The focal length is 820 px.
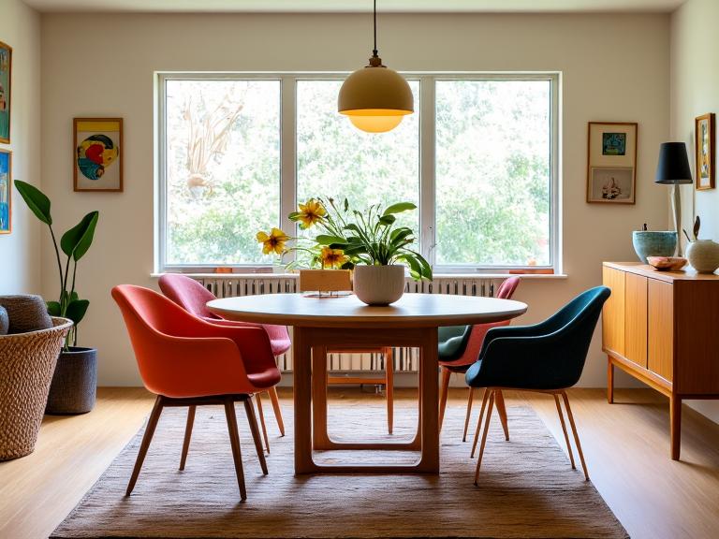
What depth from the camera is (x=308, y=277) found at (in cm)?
375

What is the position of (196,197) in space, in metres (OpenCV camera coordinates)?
(-1.10, -0.48, 5.50)

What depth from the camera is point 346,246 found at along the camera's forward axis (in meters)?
3.62

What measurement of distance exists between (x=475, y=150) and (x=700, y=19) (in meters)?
1.56

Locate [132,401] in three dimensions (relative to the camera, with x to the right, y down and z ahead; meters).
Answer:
(-1.38, 0.81, 4.97)

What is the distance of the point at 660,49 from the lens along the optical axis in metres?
5.32

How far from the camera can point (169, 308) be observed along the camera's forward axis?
3.57 metres

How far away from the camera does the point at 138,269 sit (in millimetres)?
5402

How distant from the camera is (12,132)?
194 inches

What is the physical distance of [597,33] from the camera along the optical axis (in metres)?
5.33

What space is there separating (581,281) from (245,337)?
2.74m

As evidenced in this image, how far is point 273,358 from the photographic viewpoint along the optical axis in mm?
3533

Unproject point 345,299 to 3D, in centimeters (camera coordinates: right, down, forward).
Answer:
(-6, 14, 376)

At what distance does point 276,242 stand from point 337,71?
191 centimetres

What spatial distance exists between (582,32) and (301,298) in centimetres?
286

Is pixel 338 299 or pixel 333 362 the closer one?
pixel 338 299

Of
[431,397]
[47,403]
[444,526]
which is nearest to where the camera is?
[444,526]

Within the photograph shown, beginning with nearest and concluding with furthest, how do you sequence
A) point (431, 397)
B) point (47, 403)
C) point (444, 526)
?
point (444, 526)
point (431, 397)
point (47, 403)

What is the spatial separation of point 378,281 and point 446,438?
41.7 inches

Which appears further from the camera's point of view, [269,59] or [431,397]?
[269,59]

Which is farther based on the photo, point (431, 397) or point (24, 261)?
point (24, 261)

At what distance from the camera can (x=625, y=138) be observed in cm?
533

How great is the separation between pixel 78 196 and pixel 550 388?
350 cm
